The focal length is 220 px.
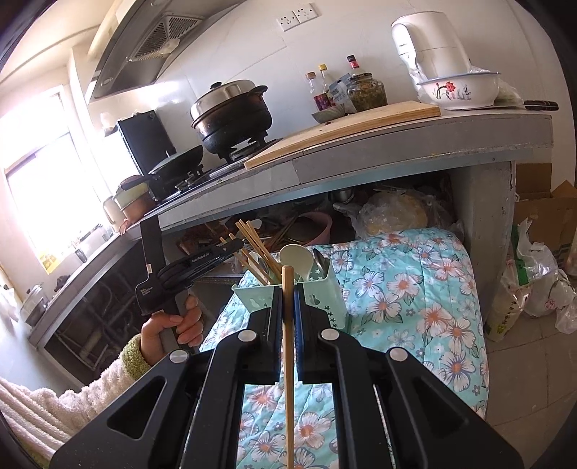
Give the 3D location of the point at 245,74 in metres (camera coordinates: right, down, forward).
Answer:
(-0.195, -0.795, 0.849)

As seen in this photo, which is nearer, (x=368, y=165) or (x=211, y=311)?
(x=368, y=165)

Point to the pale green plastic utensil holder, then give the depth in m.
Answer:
(321, 289), 0.324 m

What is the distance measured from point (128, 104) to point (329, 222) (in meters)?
1.767

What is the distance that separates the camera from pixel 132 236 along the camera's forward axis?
3.376ft

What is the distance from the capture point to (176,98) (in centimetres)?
104.8

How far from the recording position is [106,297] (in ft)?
3.773

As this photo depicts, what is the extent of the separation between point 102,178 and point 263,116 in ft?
5.408

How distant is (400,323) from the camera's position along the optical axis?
0.324m

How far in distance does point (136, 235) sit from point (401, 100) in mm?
1405

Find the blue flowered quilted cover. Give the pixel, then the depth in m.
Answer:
[415,289], 0.365 m

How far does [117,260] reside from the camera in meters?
1.049

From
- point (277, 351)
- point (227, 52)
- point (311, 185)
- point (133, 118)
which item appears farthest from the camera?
point (133, 118)

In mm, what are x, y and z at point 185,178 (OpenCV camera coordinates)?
(-494, -296, 981)

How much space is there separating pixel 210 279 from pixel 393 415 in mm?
1129

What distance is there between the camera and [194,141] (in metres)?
1.210

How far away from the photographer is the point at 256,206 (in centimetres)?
59.7

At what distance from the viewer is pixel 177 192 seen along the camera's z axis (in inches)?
35.80

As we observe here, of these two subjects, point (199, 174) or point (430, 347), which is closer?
point (430, 347)
